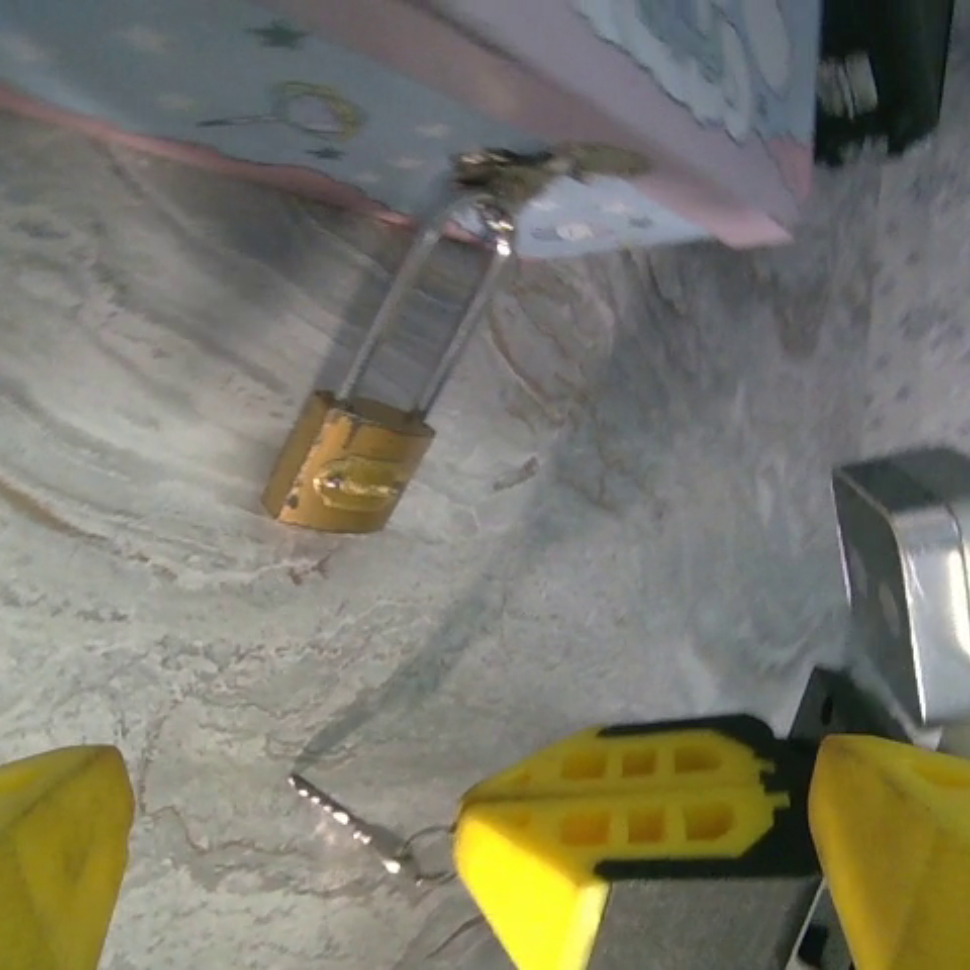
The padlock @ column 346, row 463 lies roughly 75 mm from the fingertips.
